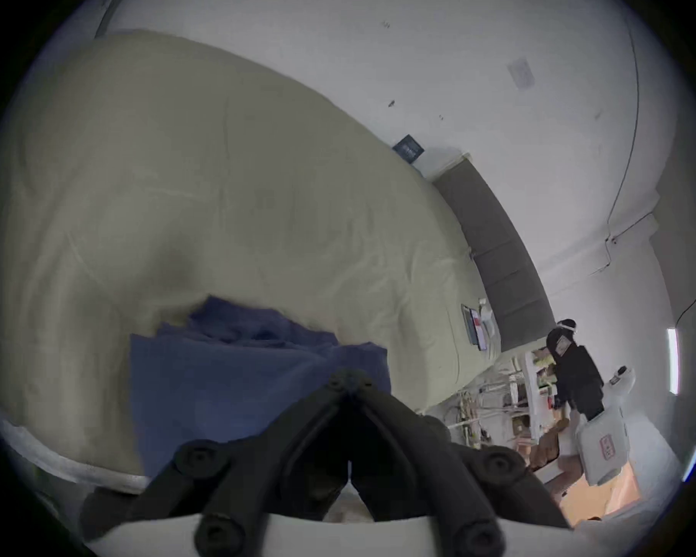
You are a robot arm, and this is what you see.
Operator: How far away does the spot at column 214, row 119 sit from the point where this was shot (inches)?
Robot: The depth is 10.4 inches.
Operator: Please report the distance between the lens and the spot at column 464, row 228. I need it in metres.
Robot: It's about 1.051 metres away.
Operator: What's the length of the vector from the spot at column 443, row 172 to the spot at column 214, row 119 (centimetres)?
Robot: The distance is about 136.1 centimetres.
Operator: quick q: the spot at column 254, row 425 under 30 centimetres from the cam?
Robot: Yes
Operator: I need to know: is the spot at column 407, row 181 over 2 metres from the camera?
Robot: No
